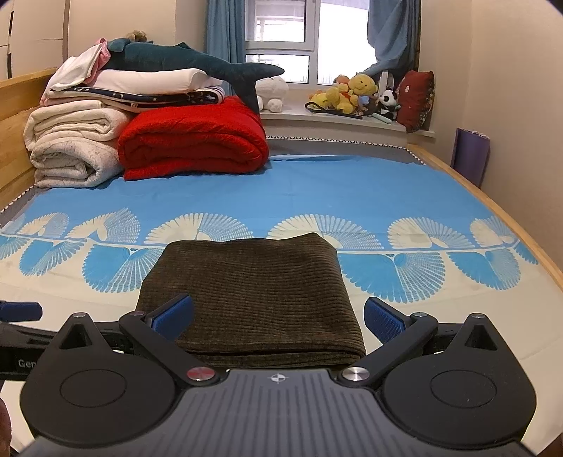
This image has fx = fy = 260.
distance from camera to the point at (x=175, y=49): 89.1 cm
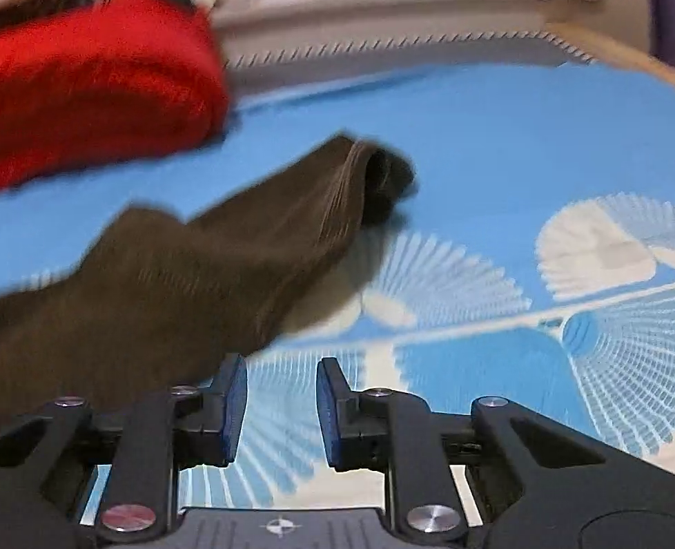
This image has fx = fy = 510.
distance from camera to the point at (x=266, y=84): 102.9 cm
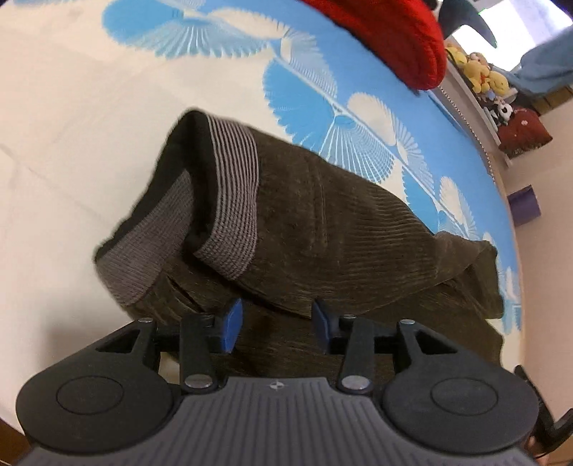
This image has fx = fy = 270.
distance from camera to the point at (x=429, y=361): 6.3 cm
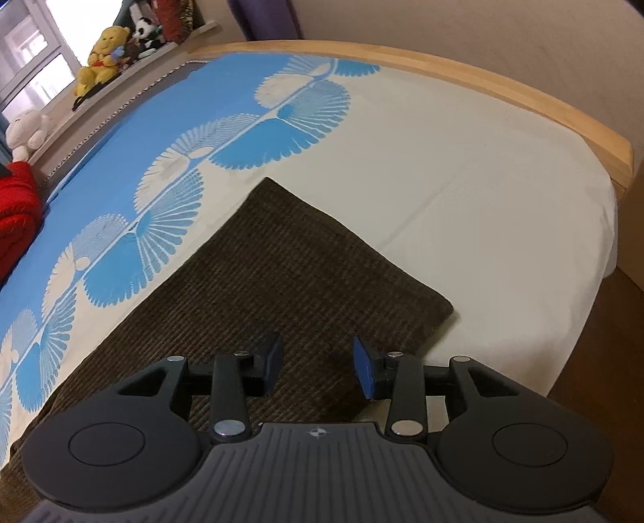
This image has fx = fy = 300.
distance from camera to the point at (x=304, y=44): 61.2 cm
